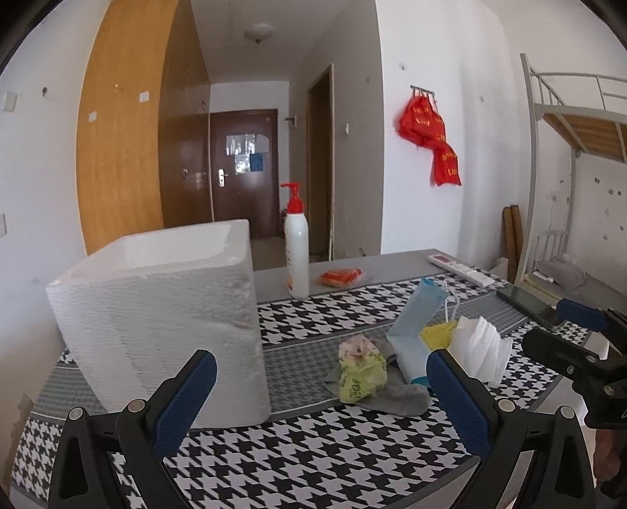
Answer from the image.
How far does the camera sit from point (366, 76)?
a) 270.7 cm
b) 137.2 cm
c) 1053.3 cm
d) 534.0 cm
b
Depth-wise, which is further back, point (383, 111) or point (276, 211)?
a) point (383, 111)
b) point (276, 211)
b
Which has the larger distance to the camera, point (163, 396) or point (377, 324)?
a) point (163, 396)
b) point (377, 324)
b
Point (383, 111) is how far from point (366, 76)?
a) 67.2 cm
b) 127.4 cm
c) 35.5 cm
c
